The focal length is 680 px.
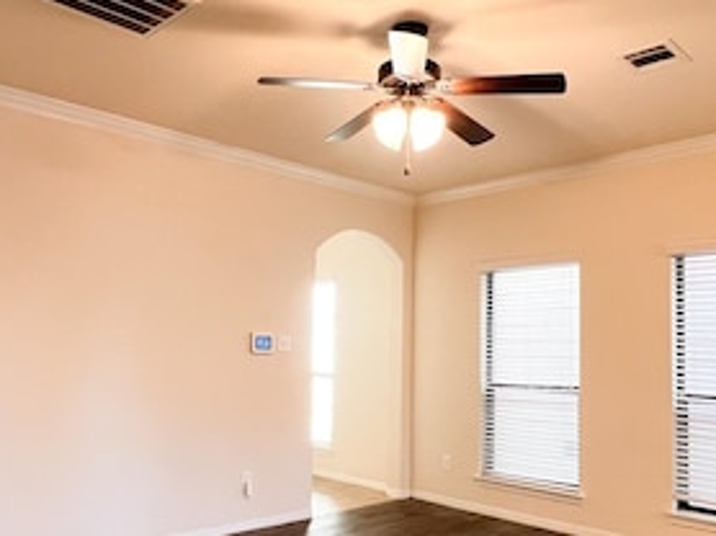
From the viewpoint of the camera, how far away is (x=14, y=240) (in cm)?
399

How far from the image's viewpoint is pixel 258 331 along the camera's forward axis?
514 cm

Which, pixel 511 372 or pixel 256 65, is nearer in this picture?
pixel 256 65

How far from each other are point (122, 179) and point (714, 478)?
14.3 feet

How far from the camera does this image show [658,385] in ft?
15.5

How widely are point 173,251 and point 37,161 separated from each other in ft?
3.39

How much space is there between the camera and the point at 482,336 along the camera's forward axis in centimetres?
585

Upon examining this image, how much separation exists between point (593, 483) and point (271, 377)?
8.25 ft

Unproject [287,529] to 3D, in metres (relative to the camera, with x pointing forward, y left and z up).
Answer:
(5.02, 0.54, -1.99)

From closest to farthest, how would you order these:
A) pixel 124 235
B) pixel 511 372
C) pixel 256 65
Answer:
pixel 256 65, pixel 124 235, pixel 511 372

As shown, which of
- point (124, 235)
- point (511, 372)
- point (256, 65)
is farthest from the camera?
point (511, 372)

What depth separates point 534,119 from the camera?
4.36 m

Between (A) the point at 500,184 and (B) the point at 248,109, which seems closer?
(B) the point at 248,109

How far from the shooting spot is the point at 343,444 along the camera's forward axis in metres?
7.07

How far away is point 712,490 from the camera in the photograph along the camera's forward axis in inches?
176

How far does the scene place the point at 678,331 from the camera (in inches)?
185

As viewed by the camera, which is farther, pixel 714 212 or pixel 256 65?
pixel 714 212

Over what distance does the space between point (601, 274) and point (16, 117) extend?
13.3ft

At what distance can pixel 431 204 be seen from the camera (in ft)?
20.9

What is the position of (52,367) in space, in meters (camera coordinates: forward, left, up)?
(4.09, 1.86, -0.62)

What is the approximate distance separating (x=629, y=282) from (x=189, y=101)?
324cm

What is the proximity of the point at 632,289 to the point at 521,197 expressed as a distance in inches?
47.7

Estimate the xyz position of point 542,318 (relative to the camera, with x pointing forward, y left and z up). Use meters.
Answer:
(5.50, -1.47, -0.43)
